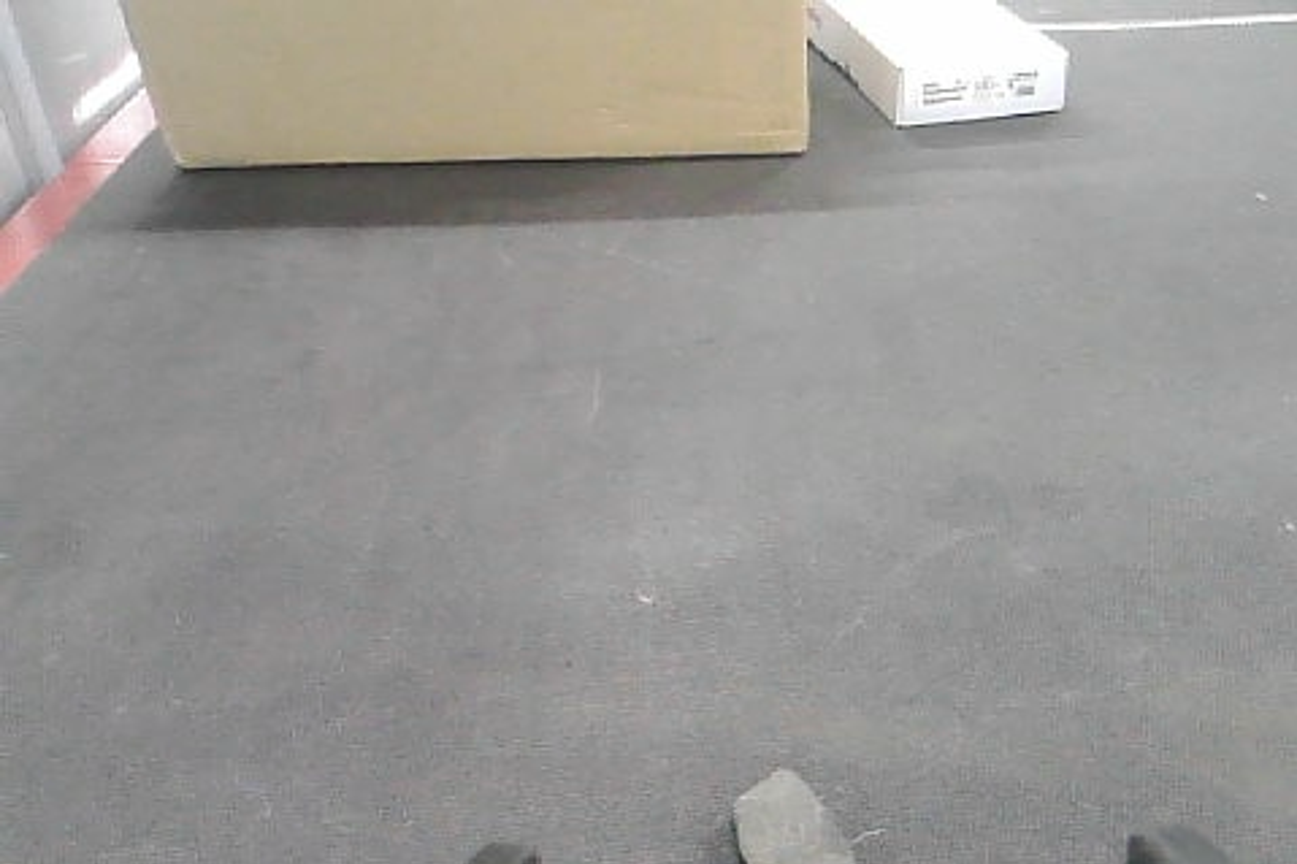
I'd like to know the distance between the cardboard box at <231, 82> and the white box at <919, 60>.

0.490 m.

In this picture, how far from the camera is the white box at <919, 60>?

1.023 m.

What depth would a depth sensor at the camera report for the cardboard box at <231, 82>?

0.917 m.

